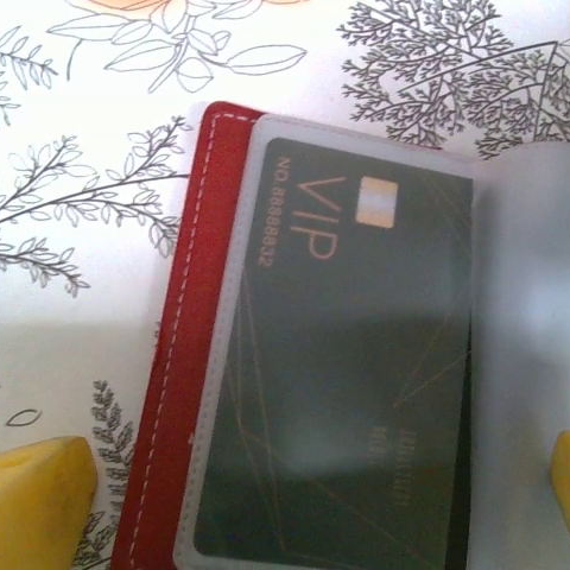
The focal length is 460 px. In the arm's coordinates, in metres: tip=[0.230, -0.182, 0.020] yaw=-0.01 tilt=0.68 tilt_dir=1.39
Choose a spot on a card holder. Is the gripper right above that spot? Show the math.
Card holder: pixel (173, 356)
Going straight down, the gripper lands at: (322, 455)
Error right in the picture ≈ -0.031 m
Error up in the picture ≈ 0.021 m
Picture right, in the arm's axes = (cos(yaw), sin(yaw)) = (cos(-0.01), sin(-0.01)) = (1.000, -0.010)
Picture up, in the arm's axes = (-sin(yaw), cos(yaw)) = (0.010, 1.000)
Move = error right * picture right + error up * picture up = -0.031 * (1.000, -0.010) + 0.021 * (0.010, 1.000) = (-0.031, 0.021) m
Target = tip + move = (0.230, -0.182) + (-0.031, 0.021) = (0.199, -0.161) m
Distance to move = sqrt((-0.031)^2 + 0.021^2) = 0.037 m
Lined up (within 0.02 m)? 0.037 >= 0.02, so no
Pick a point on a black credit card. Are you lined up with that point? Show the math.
Black credit card: pixel (346, 356)
Going straight down, the gripper lands at: (322, 455)
Error right in the picture ≈ 0.006 m
Error up in the picture ≈ 0.020 m
Picture right, in the arm's axes = (cos(yaw), sin(yaw)) = (cos(-0.01), sin(-0.01)) = (1.000, -0.010)
Picture up, in the arm's axes = (-sin(yaw), cos(yaw)) = (0.010, 1.000)
Move = error right * picture right + error up * picture up = 0.006 * (1.000, -0.010) + 0.020 * (0.010, 1.000) = (0.006, 0.020) m
Target = tip + move = (0.230, -0.182) + (0.006, 0.020) = (0.236, -0.162) m
Distance to move = sqrt(0.006^2 + 0.020^2) = 0.021 m
Lined up (within 0.02 m)? 0.021 >= 0.02, so no
